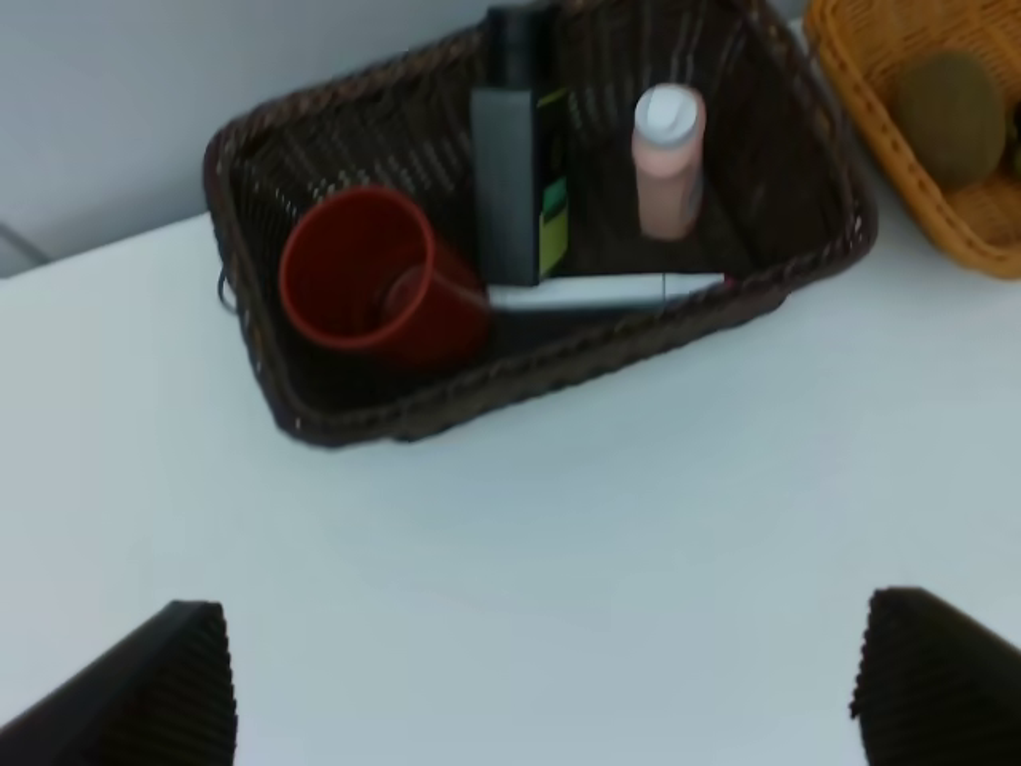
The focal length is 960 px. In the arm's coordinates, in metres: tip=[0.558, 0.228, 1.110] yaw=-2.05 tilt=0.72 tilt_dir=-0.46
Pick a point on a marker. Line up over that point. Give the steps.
Marker: at (607, 291)
Where the gripper would land: (543, 690)
Error right in the picture ≈ 0.039 m
Error up in the picture ≈ 0.203 m
Picture right, in the arm's axes = (cos(yaw), sin(yaw)) = (cos(-2.05), sin(-2.05)) = (-0.461, -0.887)
Picture up, in the arm's axes = (-sin(yaw), cos(yaw)) = (0.887, -0.461)
Move = error right × picture right + error up × picture up = 0.039 × (-0.461, -0.887) + 0.203 × (0.887, -0.461) = (0.162, -0.128) m
New position = tip + move = (0.558, 0.228) + (0.162, -0.128) = (0.720, 0.100) m
Distance to move = √(0.162² + (-0.128)²) = 0.206 m
Lined up before moving (within 0.02 m)? 0.206 ≥ 0.02, so no
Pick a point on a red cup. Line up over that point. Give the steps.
Red cup: at (375, 288)
Where the gripper would land: (543, 690)
Error right in the picture ≈ -0.087 m
Error up in the picture ≈ 0.208 m
Picture right, in the arm's axes = (cos(yaw), sin(yaw)) = (cos(-2.05), sin(-2.05)) = (-0.461, -0.887)
Picture up, in the arm's axes = (-sin(yaw), cos(yaw)) = (0.887, -0.461)
Move = error right × picture right + error up × picture up = -0.087 × (-0.461, -0.887) + 0.208 × (0.887, -0.461) = (0.225, -0.019) m
New position = tip + move = (0.558, 0.228) + (0.225, -0.019) = (0.783, 0.209) m
Distance to move = √(0.225² + (-0.019)²) = 0.226 m
Lined up before moving (within 0.02 m)? 0.226 ≥ 0.02, so no
